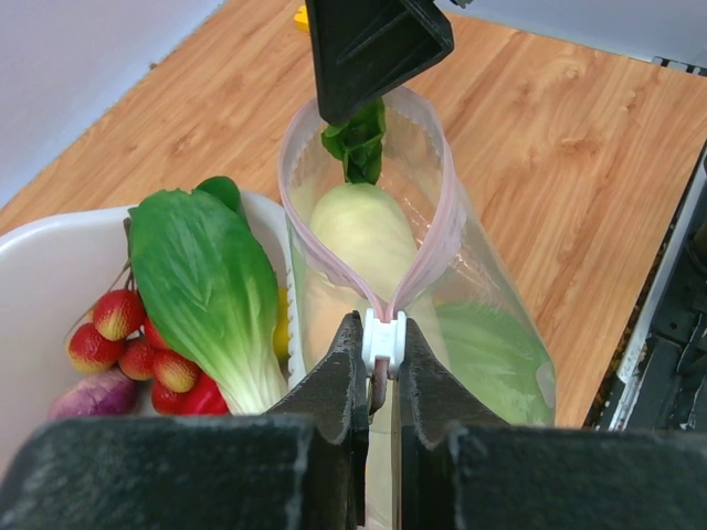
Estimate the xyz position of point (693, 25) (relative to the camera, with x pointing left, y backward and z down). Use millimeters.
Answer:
(-419, -556, -296)

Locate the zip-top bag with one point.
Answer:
[486,331]

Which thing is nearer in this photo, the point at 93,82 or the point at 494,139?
the point at 494,139

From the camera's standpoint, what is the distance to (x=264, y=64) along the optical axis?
2.222 feet

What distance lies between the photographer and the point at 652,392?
1.234ft

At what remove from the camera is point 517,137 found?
0.529 metres

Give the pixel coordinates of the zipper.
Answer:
(445,210)

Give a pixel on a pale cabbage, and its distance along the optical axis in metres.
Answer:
(365, 232), 0.236 metres

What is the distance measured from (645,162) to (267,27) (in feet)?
1.812

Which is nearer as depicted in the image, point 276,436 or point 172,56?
point 276,436

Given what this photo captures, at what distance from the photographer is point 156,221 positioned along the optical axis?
1.101 ft

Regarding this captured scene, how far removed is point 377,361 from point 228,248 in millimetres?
248

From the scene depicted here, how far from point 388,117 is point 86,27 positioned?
1.927 ft

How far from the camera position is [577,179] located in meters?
0.488

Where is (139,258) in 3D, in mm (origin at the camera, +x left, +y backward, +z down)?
(149, -345, -4)

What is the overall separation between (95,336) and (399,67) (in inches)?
12.43

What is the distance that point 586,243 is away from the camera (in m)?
0.451

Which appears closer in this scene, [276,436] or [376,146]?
[276,436]

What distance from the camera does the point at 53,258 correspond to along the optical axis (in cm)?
40.5

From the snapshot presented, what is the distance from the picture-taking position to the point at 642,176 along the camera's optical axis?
18.68 inches
